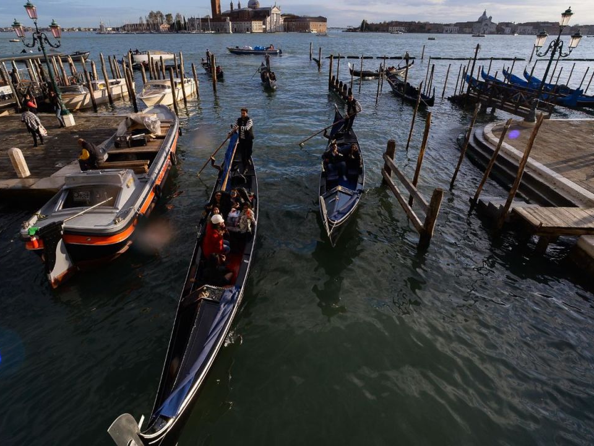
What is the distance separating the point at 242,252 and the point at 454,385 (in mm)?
4834

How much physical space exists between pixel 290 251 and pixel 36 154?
38.7ft

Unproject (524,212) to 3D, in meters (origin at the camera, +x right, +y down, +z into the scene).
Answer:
(5.97, -0.27, 9.17)

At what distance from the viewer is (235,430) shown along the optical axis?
194 inches

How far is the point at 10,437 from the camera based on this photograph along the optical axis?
4.45m

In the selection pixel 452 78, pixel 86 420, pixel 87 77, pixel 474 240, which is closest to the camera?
pixel 86 420

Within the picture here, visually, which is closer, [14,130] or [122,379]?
[122,379]

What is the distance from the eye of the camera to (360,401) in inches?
216

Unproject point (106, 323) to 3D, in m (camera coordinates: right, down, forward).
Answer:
(-4.01, 2.10, 6.45)

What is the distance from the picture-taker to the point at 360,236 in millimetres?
9791

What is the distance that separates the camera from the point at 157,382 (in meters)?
5.43

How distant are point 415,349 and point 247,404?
132 inches

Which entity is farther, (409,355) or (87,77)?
(87,77)

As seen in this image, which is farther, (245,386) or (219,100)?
(219,100)

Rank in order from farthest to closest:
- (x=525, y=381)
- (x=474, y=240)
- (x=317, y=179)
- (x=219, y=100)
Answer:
(x=219, y=100) → (x=317, y=179) → (x=474, y=240) → (x=525, y=381)

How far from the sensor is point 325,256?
8916 mm

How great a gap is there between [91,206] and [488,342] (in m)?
9.74

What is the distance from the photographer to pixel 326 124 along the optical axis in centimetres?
2109

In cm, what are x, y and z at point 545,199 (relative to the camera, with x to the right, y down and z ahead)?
(785, -76, 1108)

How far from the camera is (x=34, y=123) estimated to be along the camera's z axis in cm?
1275

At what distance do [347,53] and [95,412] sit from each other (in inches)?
3122

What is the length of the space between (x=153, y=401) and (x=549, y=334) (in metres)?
7.65

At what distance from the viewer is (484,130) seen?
55.5ft
